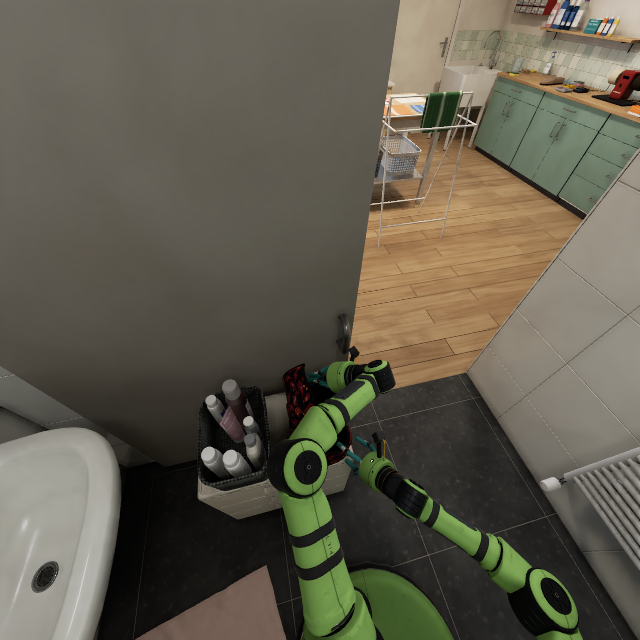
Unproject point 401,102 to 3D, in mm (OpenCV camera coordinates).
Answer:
(775, -2067, 2716)

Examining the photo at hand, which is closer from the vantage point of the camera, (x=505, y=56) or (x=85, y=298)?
(x=85, y=298)

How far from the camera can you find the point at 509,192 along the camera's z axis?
3.375 meters

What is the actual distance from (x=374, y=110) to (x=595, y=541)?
1783 mm

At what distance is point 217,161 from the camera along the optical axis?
47.7 centimetres

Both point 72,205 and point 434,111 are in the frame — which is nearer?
point 72,205

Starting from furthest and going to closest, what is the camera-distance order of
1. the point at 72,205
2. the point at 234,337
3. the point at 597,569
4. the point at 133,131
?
the point at 597,569 → the point at 234,337 → the point at 72,205 → the point at 133,131

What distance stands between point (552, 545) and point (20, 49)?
2120mm

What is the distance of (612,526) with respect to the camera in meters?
1.025

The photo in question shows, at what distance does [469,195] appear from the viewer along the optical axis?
332.5 centimetres

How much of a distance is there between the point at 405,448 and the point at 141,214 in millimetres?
1543

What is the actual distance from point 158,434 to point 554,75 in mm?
4842

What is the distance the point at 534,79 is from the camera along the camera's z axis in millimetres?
3290

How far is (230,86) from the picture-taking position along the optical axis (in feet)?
1.343

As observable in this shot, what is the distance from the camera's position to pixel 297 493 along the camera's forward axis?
460 millimetres

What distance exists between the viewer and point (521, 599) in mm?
549

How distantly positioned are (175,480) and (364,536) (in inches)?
37.15

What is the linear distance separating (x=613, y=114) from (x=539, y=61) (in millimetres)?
1672

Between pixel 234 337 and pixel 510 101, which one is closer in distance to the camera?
pixel 234 337

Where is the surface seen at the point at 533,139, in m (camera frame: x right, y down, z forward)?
(2.455, -2.076, 3.287)

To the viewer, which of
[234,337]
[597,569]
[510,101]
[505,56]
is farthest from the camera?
[505,56]

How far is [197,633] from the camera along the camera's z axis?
1085mm

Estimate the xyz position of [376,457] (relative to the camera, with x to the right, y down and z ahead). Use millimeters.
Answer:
(148, 361, 750)
